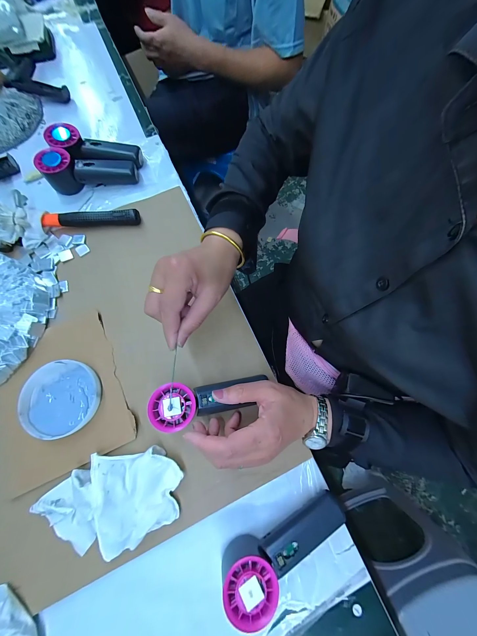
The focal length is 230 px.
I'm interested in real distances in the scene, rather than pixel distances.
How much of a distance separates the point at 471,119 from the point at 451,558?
864 millimetres

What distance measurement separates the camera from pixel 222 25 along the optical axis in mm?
570

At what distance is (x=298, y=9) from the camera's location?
1.680 ft

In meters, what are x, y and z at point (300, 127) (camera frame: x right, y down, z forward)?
(0.069, -0.212, 0.259)

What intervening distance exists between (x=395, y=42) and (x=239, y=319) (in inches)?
12.98

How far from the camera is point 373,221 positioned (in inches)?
7.79

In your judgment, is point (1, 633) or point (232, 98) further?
point (232, 98)

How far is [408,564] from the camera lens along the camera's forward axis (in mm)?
555

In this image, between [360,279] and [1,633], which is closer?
[360,279]

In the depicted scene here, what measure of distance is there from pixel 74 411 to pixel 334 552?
0.38 m

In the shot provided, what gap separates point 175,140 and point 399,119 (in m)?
0.82

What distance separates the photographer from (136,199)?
0.44m

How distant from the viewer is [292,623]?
0.27 m

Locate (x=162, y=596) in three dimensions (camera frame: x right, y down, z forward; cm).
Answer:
(-8.9, 32.6, 27.2)

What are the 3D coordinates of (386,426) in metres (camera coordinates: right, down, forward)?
(0.186, 0.136, 0.292)

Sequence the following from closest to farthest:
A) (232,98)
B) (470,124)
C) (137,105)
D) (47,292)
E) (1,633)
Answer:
(470,124) → (1,633) → (47,292) → (137,105) → (232,98)

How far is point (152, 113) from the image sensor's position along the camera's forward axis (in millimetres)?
701

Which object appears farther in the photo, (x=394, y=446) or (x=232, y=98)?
(x=232, y=98)

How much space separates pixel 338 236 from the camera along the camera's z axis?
22.2cm

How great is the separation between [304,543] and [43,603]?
0.30 meters

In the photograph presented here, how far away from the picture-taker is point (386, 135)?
0.18 meters

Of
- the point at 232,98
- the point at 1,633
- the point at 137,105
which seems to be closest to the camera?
the point at 1,633

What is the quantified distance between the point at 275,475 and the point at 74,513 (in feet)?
0.83
